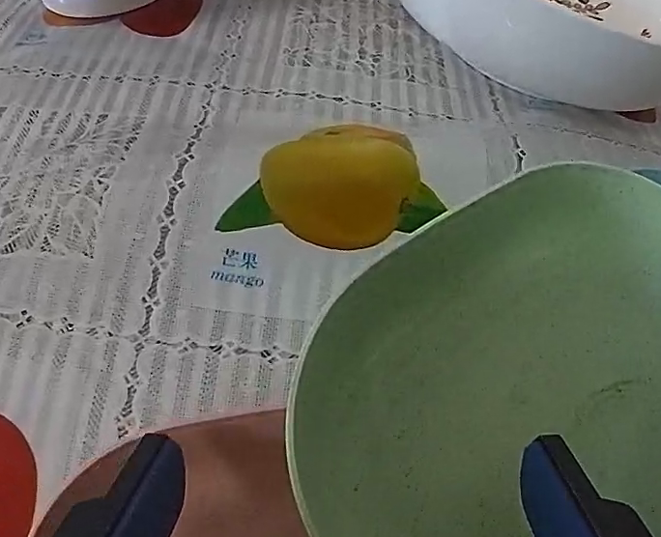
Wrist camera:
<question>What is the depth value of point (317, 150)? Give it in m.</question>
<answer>0.214</answer>
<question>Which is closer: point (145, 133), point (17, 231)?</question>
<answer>point (17, 231)</answer>
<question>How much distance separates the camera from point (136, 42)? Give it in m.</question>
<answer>0.250</answer>
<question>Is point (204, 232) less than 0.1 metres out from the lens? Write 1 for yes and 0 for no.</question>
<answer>0</answer>
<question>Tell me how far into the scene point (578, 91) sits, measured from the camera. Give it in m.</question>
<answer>0.229</answer>
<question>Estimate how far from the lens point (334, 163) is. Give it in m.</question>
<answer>0.211</answer>
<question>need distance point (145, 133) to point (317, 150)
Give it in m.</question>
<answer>0.067</answer>
